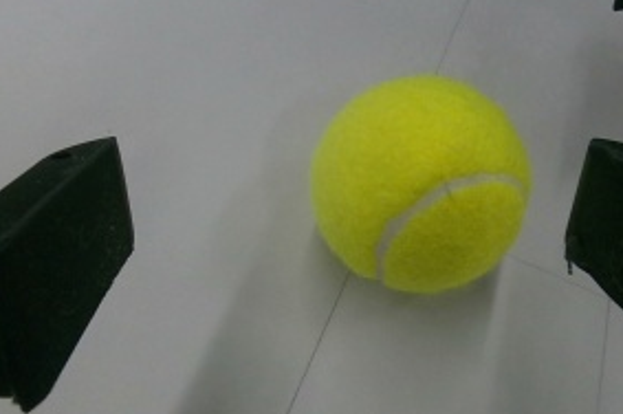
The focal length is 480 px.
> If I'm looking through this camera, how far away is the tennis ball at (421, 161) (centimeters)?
12.0cm
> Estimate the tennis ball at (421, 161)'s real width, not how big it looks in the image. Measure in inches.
2.4in
